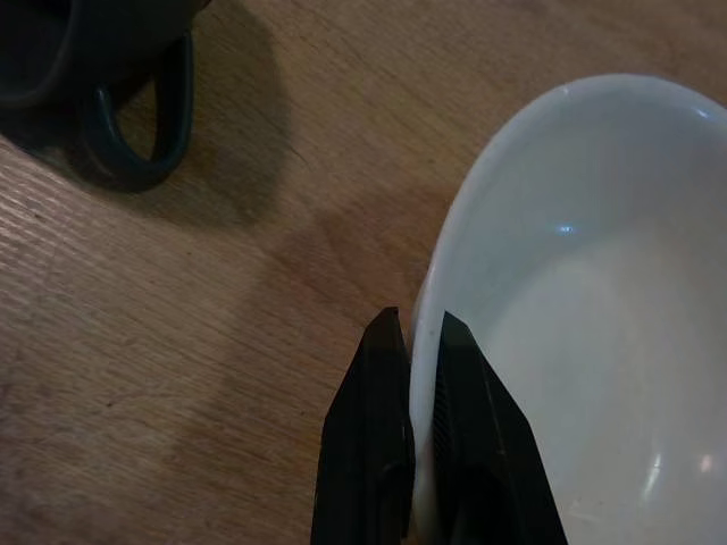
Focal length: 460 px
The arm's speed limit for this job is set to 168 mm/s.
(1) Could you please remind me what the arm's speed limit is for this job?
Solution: The arm's speed limit for this job is 168 mm/s.
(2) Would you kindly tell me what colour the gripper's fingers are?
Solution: The gripper's fingers are black.
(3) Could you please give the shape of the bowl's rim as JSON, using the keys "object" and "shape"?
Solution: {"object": "bowl rim", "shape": "rounded"}
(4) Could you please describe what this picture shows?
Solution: A black two-fingered gripper is positioned around the rim of a white bowl on a wooden surface, with a dark mug-like object with a handle in the upper left corner.
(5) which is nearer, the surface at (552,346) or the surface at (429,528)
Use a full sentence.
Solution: Comparing how far the surface at (552,346) and the surface at (429,528) are from the camera, the nearer is the surface at (429,528).
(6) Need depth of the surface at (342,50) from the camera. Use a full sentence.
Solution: The camera sees the surface at (342,50) at a depth of 15.6 cm.
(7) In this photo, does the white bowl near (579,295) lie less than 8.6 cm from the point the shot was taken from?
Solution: No
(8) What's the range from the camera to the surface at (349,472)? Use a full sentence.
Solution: From the lens, the surface at (349,472) is about 6.3 cm away.
